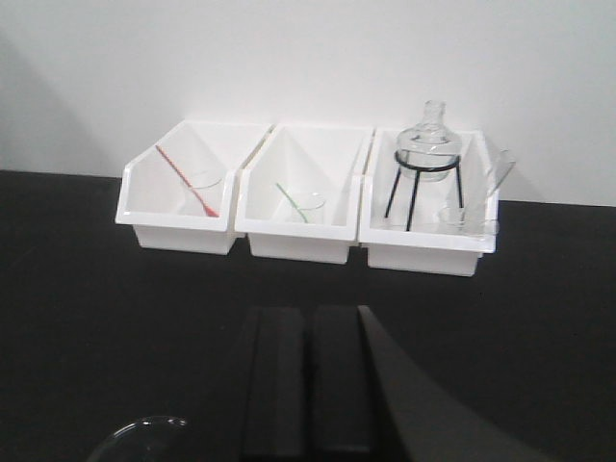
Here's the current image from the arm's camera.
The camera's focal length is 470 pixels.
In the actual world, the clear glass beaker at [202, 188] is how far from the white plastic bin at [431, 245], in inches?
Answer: 12.7
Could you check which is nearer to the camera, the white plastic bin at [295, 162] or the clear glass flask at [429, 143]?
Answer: clear glass flask
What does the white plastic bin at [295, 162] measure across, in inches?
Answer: 5.9
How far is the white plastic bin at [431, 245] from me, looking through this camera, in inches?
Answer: 21.5
